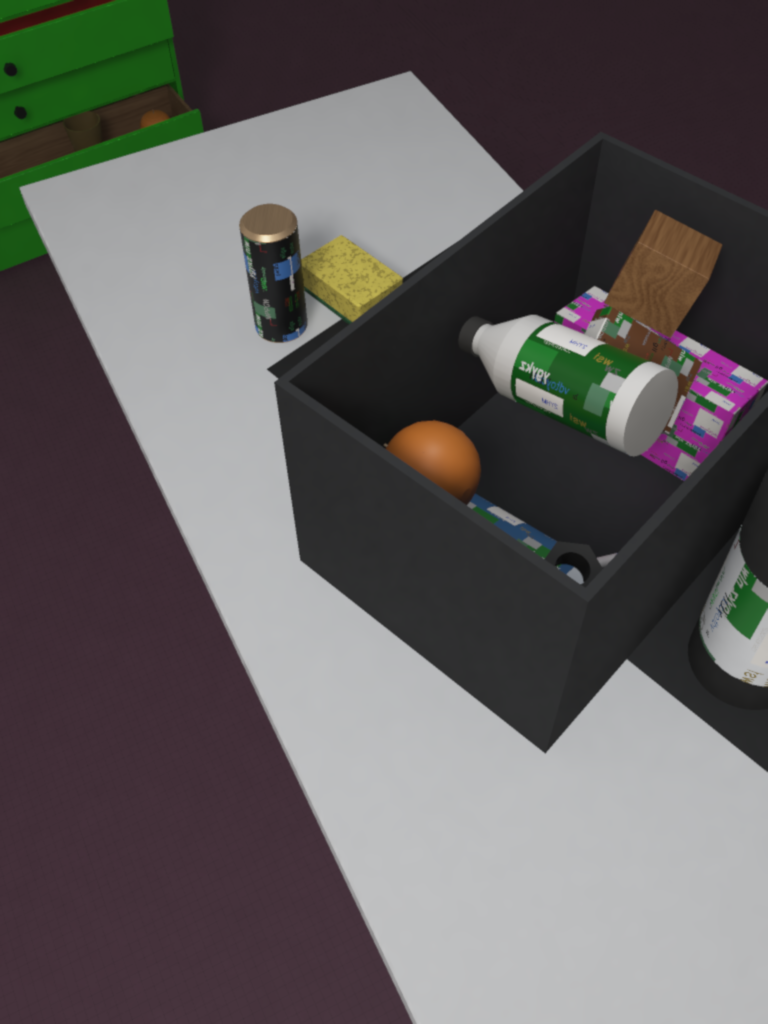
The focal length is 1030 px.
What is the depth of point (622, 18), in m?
3.11
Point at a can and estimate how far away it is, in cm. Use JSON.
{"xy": [274, 272], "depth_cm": 95.2}
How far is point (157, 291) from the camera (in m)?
1.08
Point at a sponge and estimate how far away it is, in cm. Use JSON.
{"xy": [347, 278], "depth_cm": 102.9}
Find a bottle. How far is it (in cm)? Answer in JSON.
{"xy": [575, 379], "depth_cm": 74.2}
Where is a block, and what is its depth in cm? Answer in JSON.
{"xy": [664, 274], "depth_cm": 78.4}
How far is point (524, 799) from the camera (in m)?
0.75
